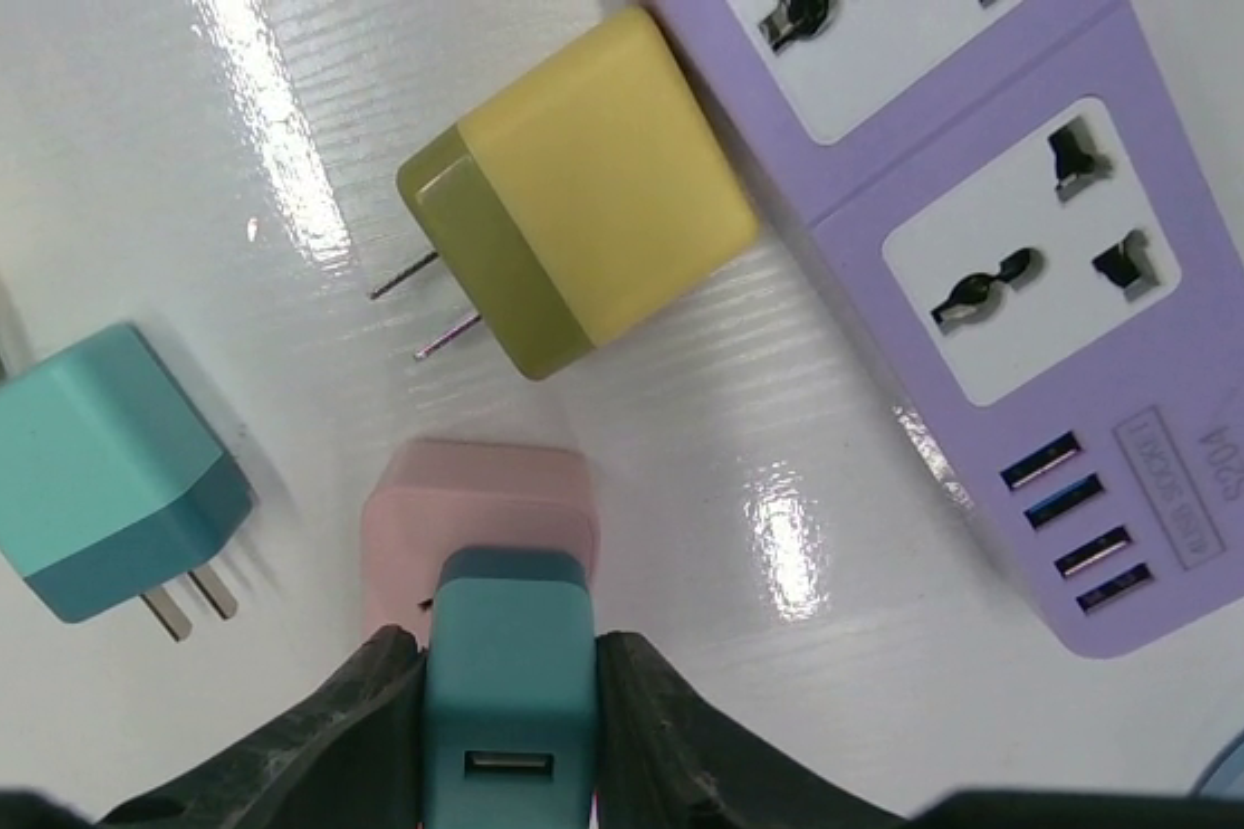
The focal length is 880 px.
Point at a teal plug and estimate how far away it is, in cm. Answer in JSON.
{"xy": [510, 702], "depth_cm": 11.5}
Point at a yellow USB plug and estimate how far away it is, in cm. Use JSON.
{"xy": [579, 199], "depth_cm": 13.1}
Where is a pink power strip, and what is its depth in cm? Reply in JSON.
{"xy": [445, 497], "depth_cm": 15.5}
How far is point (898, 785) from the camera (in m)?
0.219
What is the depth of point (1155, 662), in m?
0.198
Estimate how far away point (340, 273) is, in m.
0.164
